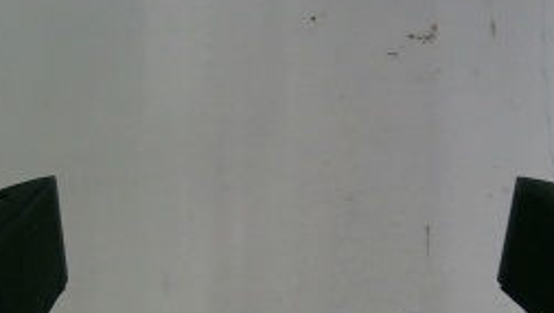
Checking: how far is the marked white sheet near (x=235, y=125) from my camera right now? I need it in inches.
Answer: 8.8 in
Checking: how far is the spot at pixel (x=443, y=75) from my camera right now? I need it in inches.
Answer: 9.3 in
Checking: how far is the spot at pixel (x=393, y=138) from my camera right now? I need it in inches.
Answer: 9.1 in
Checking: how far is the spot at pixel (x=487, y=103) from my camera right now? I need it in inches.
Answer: 9.4 in
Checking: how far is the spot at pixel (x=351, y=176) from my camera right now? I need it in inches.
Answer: 9.0 in
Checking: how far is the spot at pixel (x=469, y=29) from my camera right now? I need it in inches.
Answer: 9.4 in
